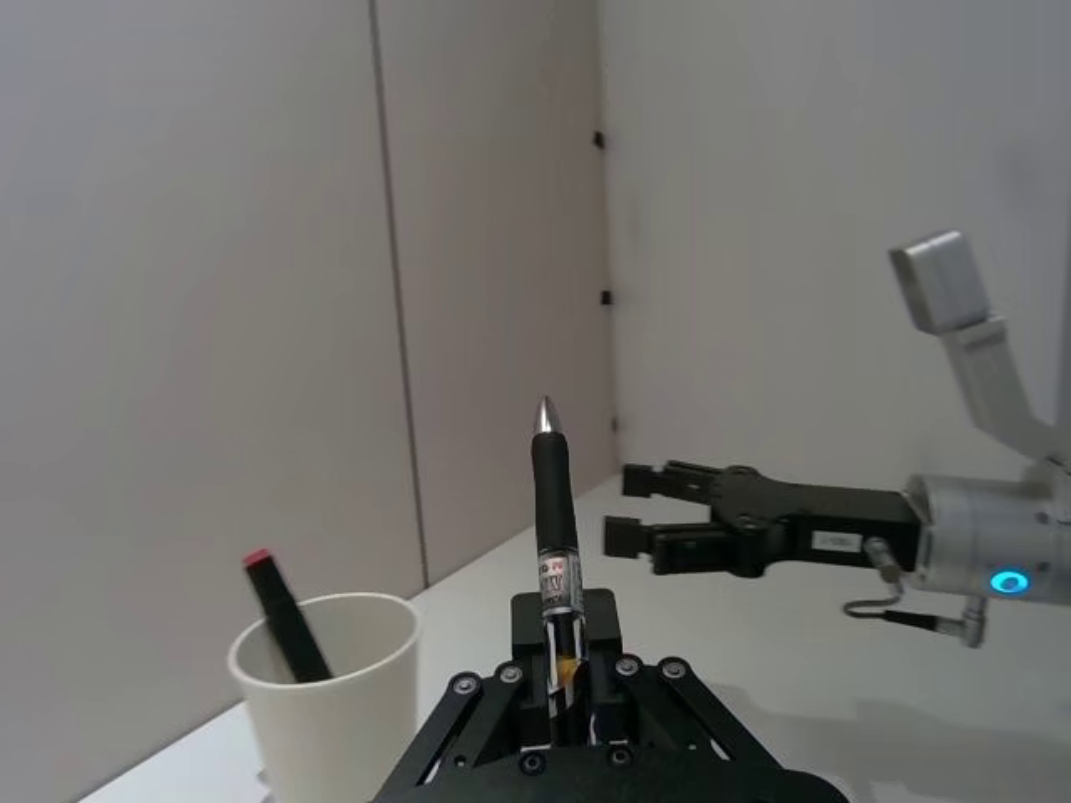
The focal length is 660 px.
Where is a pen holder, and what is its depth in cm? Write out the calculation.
Pixel: (332, 736)
Edges: (245, 698), (415, 698)
Size in the image = 415 - 245 = 170 px
Real size ~ 7.5 cm
Distance = focal length * real size / size in the image = 660 * 7.5 / 170 = 29.1 cm
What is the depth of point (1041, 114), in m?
0.604
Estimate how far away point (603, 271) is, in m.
0.867
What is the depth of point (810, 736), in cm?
39.8
